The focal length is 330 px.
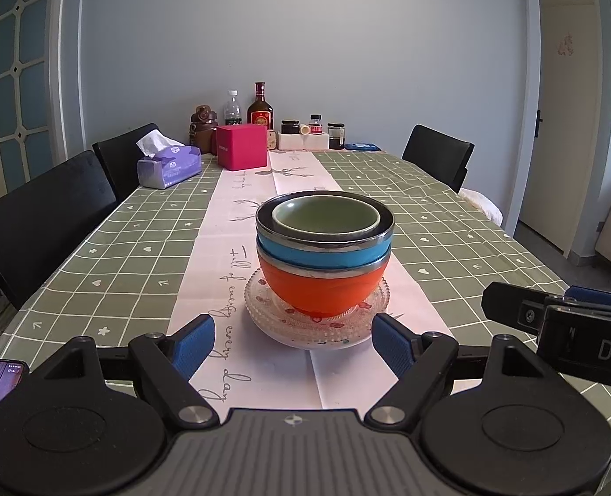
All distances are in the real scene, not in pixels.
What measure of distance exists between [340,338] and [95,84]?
4.479 ft

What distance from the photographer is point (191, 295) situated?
1.200 ft

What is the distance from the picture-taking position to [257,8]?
0.99 metres

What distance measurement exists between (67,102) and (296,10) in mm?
1013

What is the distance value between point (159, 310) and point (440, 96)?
1368mm

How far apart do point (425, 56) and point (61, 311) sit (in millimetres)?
1450

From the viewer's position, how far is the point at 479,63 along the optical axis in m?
1.17

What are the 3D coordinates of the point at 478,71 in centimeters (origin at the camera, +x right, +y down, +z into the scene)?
(79.7, -79.3, 118.2)

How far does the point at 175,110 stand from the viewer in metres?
1.12

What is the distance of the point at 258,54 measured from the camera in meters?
1.07

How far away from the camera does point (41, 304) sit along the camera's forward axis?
0.31m

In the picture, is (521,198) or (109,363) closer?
(109,363)

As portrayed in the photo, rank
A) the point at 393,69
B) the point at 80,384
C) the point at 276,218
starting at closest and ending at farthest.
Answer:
the point at 80,384
the point at 276,218
the point at 393,69

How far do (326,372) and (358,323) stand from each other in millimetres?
55

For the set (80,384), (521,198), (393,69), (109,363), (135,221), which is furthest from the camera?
(521,198)

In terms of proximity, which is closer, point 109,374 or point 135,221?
point 109,374

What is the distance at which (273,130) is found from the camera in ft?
3.88

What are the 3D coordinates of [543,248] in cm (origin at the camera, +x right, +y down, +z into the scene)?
(194.5, 1.2, 216.1)

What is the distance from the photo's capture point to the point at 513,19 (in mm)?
1056

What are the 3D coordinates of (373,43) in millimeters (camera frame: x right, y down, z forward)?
(276, -806, 1099)

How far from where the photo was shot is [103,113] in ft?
3.52

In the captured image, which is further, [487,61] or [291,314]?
[487,61]

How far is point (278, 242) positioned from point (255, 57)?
1091 millimetres
